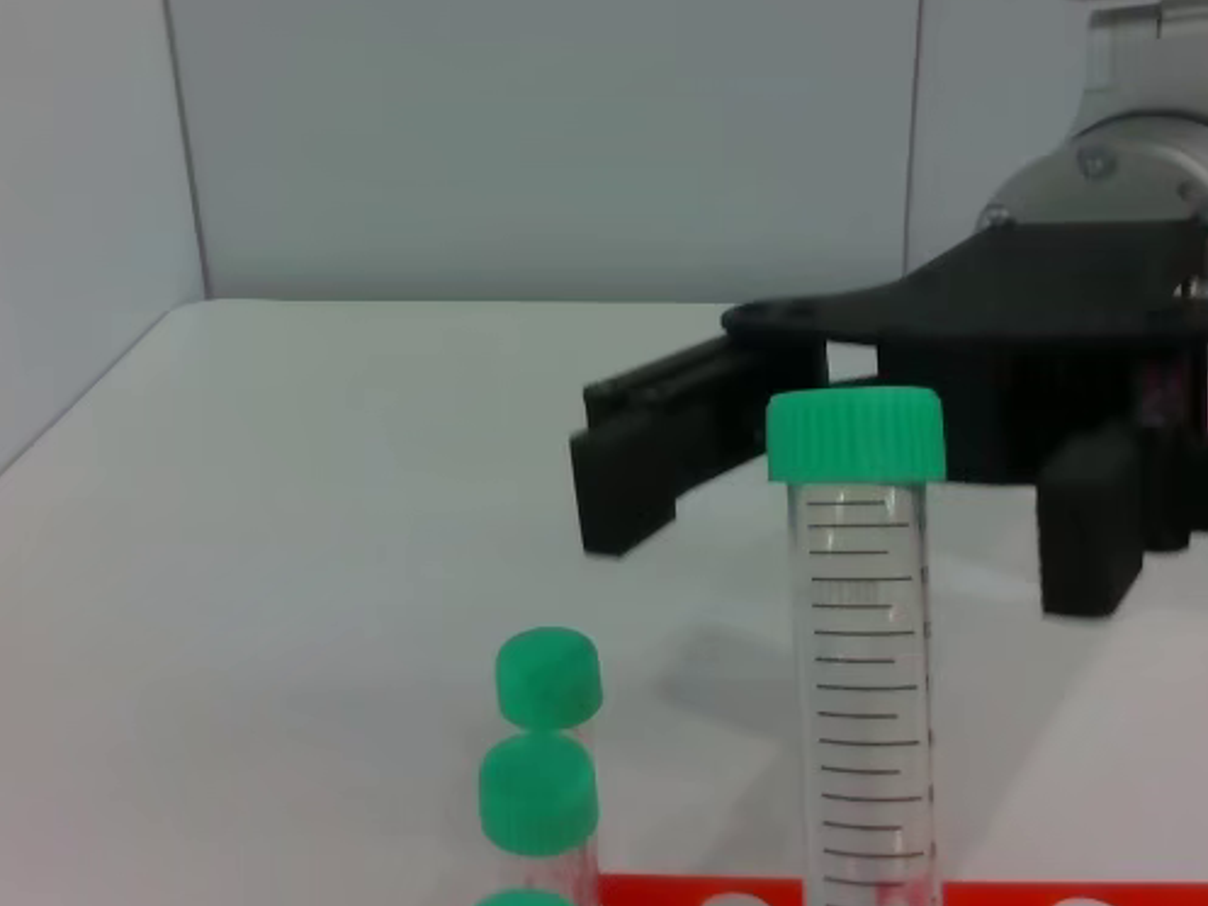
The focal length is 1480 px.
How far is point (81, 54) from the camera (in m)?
0.704
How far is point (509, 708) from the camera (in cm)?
28.9
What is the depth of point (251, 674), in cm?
49.7
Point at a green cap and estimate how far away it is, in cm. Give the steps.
Pixel: (538, 810)
Opposite edges: (538, 732), (538, 856)
Size in pixels = 856 − 732 = 124 px
Physical size ≈ 2.2 cm
Depth = focal length × physical size / size in pixels = 1480 × 2.2 / 124 = 26.3 cm
